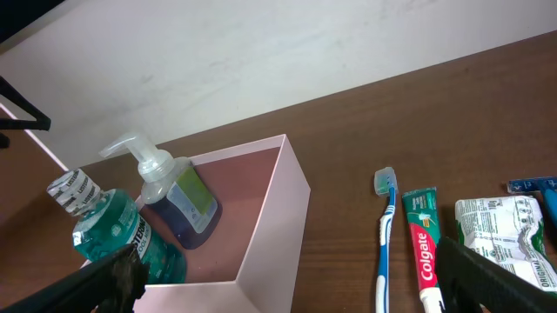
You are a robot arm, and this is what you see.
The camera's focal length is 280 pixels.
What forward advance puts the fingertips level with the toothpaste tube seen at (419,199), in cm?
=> Roughly 17.2 cm
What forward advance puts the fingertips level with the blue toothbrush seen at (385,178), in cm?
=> Roughly 21.4 cm
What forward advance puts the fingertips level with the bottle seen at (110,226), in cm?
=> Roughly 14.0 cm
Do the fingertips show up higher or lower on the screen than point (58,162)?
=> Lower
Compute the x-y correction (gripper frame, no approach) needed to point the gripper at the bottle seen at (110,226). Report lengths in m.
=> 0.157 m to the left, then 0.100 m down
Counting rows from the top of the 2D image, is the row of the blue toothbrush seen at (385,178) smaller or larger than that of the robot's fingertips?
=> Smaller
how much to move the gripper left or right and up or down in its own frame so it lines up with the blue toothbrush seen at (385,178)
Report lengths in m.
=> 0.125 m to the right, then 0.088 m down
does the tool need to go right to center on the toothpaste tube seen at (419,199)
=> Yes
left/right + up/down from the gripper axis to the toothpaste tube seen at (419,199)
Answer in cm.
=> 14.5 cm to the right, then 8.9 cm down
